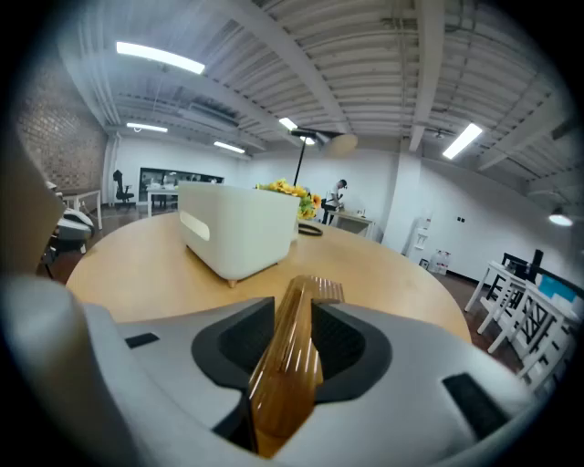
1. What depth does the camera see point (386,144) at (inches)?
106.9
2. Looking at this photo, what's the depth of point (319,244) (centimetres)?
42.3
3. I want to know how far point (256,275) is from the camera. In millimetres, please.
206
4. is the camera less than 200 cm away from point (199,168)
no
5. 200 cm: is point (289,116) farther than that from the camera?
yes
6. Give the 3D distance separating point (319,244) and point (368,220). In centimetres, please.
262.9
